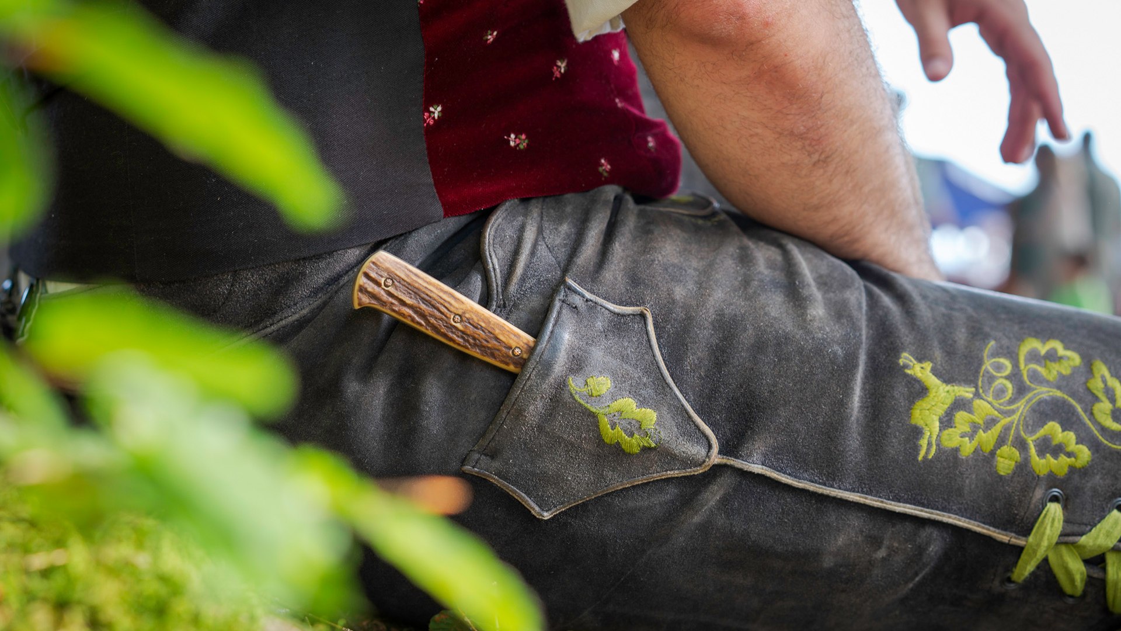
<question>The embroidered leaf motif at (619, 416) — how long is it?</question>
<answer>Approximately 5.9 centimeters</answer>
<question>How wide does the leather pocket flap at (591, 412) measure?</question>
<answer>Approximately 10.9 centimeters</answer>
<question>What's the distance from my viewpoint to the embroidered deer motif at (930, 402)?</question>
<answer>Approximately 57.1 centimeters</answer>
<question>Would the knife in pocket at (439, 312) make it through a 4 centimeters-wide passage? Yes or no?</question>
<answer>Yes</answer>
<question>Edge to edge, how wide is the embroidered leaf motif at (619, 416)?</question>
<answer>Approximately 2.6 centimeters</answer>
<question>Planning a pinch grasp on the embroidered deer motif at (930, 402): how wide is it?</question>
<answer>Approximately 3.5 centimeters</answer>
<question>the leather pocket flap at (591, 412) or the blurred green leaf at (163, 342) nearer to camera</question>
<answer>The blurred green leaf</answer>
<question>Tell me how far it is between the leather pocket flap at (591, 412) and the embroidered leaf motif at (619, 416).</question>
<answer>Approximately 1.5 centimeters</answer>
